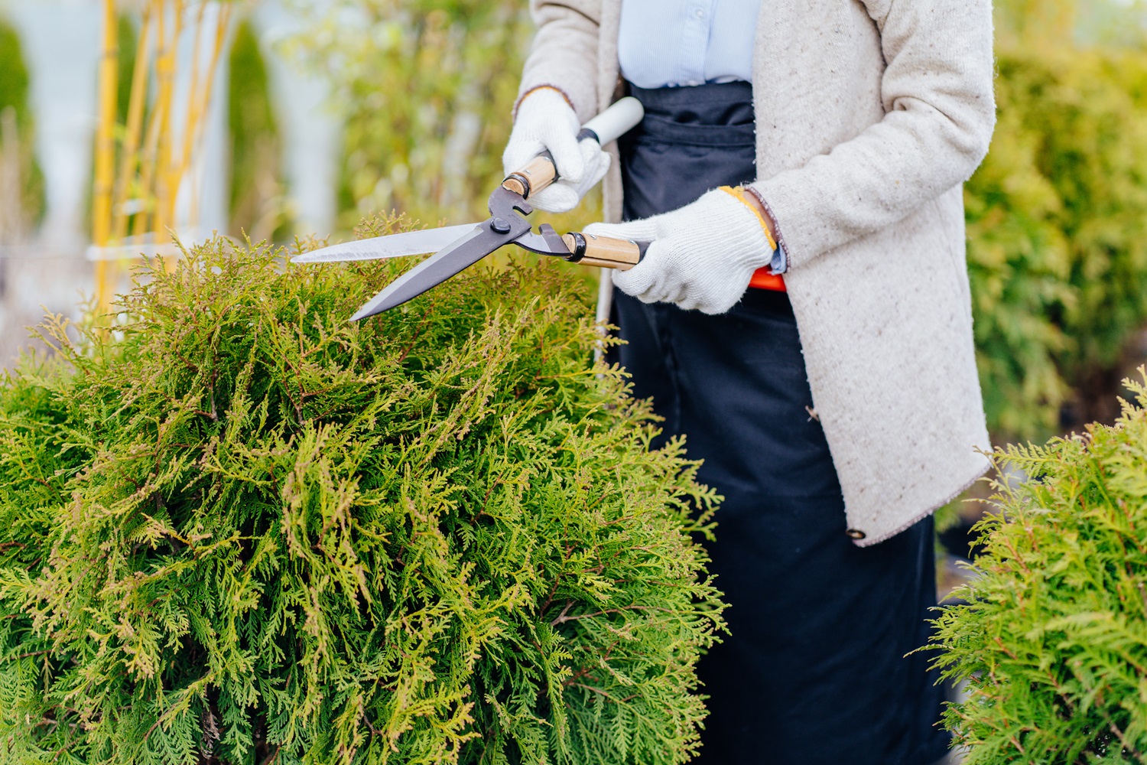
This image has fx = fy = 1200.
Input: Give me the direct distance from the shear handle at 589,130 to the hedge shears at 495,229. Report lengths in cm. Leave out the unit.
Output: 24.3
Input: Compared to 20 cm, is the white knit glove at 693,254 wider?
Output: no
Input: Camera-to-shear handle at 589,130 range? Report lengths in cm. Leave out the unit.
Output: 130.9
